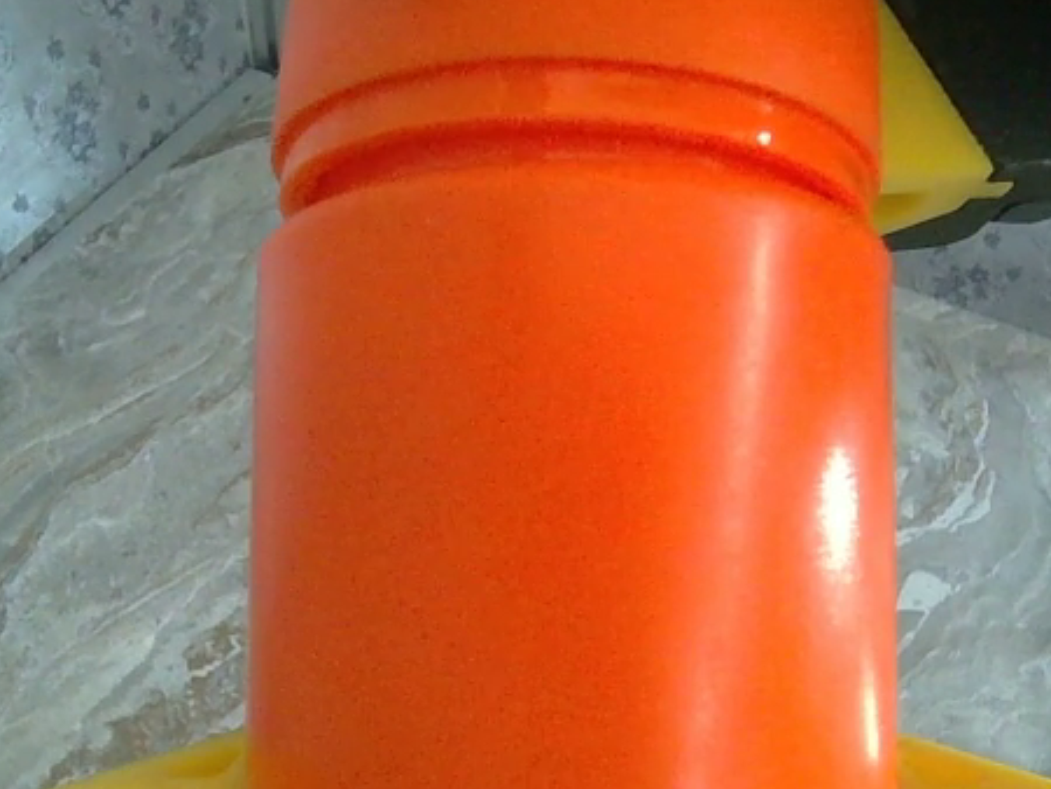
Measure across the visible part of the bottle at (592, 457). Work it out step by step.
Physical size ≈ 4.5 cm
Edges: (255, 456), (893, 459)
Apparent size = √((893 − 255)² + (459 − 456)²) = 638 px
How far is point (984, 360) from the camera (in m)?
0.571
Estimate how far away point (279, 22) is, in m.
0.666
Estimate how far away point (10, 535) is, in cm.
40.7
